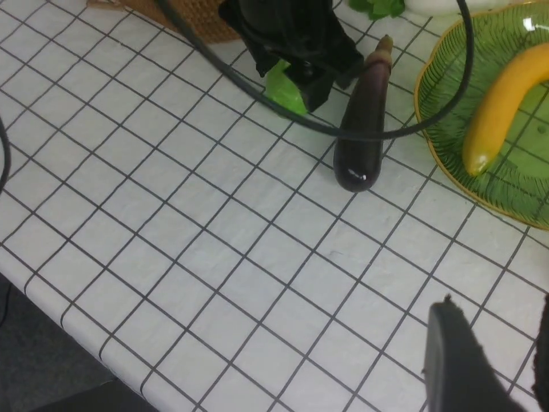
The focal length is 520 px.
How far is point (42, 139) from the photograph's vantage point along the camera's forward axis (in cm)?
54.5

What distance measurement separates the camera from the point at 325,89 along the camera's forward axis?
385mm

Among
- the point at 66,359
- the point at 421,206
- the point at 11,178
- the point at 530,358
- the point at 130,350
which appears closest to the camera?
the point at 530,358

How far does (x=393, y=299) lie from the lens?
1.432 feet

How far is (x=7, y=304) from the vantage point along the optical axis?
1.31 metres

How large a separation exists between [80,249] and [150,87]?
0.19 m

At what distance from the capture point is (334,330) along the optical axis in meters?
0.43

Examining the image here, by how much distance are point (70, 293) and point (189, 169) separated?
155 millimetres

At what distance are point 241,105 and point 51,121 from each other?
19.8 cm

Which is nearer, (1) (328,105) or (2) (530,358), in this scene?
(2) (530,358)

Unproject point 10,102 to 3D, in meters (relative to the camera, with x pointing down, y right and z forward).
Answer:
(-0.110, -0.281, 0.571)

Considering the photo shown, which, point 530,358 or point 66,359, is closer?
point 530,358

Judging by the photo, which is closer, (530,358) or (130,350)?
(530,358)

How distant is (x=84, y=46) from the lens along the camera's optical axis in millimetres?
598

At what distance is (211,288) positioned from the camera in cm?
45.6

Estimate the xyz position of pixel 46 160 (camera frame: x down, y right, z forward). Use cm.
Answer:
(-4.5, -22.7, 53.3)

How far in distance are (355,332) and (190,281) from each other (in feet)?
0.49

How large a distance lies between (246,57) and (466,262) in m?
0.31

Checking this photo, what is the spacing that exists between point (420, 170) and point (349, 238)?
9.7 centimetres

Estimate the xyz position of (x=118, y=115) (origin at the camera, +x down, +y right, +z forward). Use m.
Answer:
(-0.093, -0.162, 0.550)

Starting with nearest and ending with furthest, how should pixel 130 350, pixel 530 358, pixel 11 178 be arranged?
pixel 530 358
pixel 130 350
pixel 11 178

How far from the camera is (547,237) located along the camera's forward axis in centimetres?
44.7

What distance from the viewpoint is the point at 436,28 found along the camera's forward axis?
0.56 meters
